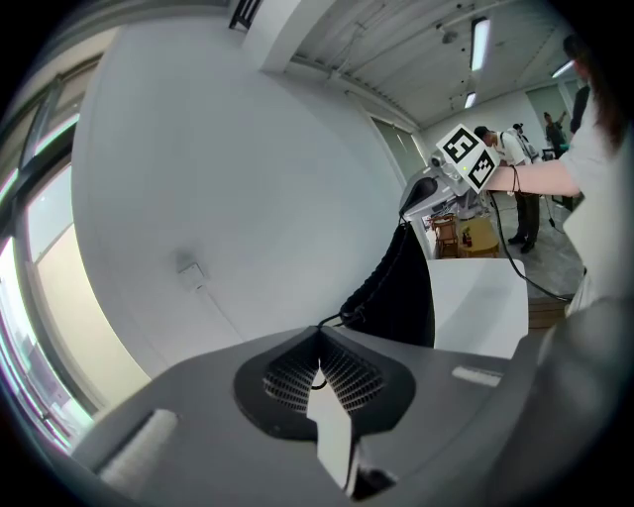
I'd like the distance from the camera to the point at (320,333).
Approximately 10.1 cm.
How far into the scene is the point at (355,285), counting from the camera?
Approximately 83.8 cm.
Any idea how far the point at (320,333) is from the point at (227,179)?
Approximately 65.7 cm.
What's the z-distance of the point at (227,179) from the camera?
Approximately 51.7 cm.
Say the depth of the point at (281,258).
Approximately 61.7 cm.
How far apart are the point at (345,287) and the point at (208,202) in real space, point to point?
Approximately 75.0 cm.
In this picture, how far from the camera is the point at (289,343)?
Approximately 7.8 cm.
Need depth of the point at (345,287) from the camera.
Approximately 79.1 cm.
